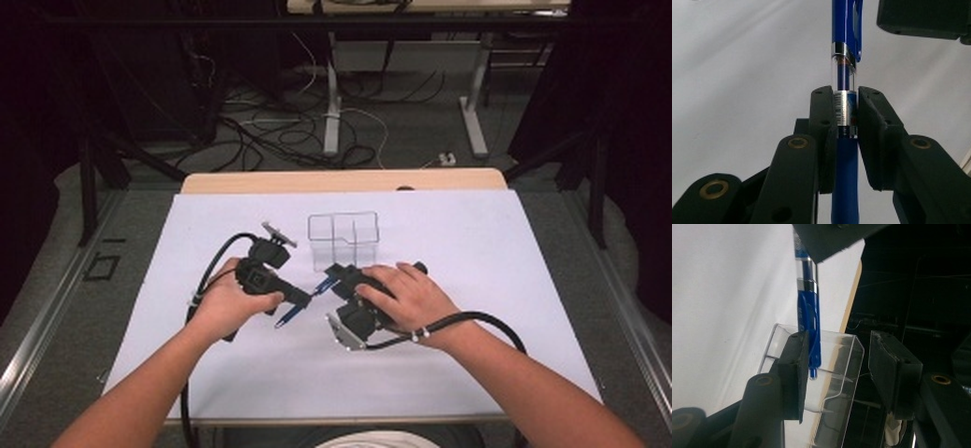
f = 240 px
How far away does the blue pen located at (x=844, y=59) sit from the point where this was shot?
about 9.4 cm

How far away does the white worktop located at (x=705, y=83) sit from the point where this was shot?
about 18.1 cm

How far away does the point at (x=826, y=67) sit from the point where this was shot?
about 21.5 cm

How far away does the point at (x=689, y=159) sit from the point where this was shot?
about 17.3 cm

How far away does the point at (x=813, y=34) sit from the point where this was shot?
about 21.4 cm

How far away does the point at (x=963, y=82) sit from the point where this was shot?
about 26.9 cm

